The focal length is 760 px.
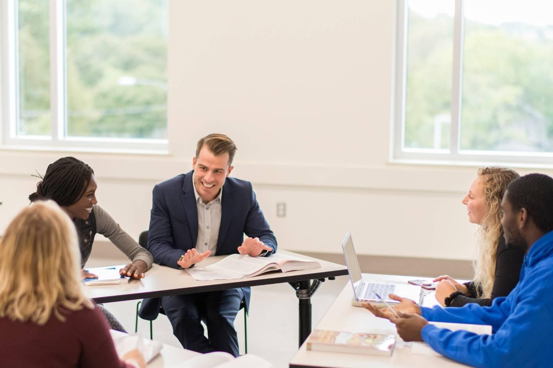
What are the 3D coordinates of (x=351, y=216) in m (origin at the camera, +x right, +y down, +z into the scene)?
(0.61, 0.27, 6.29)

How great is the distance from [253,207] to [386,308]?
1368 millimetres

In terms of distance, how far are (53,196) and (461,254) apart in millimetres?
3943

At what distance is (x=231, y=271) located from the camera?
3.18 metres

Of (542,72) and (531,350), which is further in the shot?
(542,72)

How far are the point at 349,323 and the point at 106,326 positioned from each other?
3.14 feet

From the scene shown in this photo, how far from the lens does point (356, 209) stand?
628 centimetres

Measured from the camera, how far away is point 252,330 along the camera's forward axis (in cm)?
469

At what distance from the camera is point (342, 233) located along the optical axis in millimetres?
6293

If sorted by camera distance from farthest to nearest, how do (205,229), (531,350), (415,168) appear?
(415,168)
(205,229)
(531,350)

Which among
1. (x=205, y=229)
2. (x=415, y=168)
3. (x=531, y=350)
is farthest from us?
(x=415, y=168)

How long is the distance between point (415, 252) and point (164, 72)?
2673mm

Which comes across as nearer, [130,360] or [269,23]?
[130,360]

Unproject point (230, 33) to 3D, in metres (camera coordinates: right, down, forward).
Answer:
(-0.39, -1.24, 6.33)

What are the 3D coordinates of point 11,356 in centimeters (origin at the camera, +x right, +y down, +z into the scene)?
(-59, 38, 166)

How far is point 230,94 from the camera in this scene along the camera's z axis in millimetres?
6385

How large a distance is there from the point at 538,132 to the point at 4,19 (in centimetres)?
471

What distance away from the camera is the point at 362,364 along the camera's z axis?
2080mm

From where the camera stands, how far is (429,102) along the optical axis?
634 cm

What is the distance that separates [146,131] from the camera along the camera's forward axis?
22.4 feet

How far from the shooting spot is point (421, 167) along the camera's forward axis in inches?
243

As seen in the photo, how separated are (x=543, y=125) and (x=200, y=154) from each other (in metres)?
3.73

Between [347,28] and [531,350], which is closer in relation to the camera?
[531,350]
